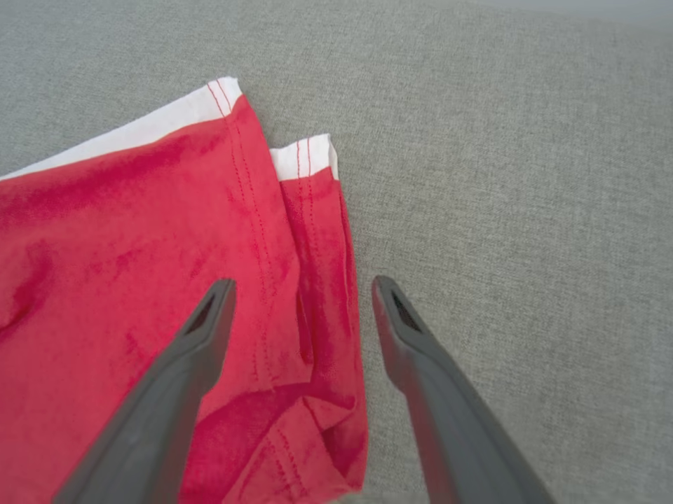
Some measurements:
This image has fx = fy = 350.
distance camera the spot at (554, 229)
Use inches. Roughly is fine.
Approx. 6 inches.
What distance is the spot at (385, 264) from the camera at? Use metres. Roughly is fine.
Approx. 0.15 metres.
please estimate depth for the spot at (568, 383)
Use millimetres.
Approx. 128 millimetres.
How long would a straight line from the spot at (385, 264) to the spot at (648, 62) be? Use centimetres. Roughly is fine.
Approx. 17 centimetres.
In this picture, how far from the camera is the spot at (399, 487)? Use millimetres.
Approx. 124 millimetres.
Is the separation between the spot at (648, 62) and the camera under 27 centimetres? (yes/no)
Yes.
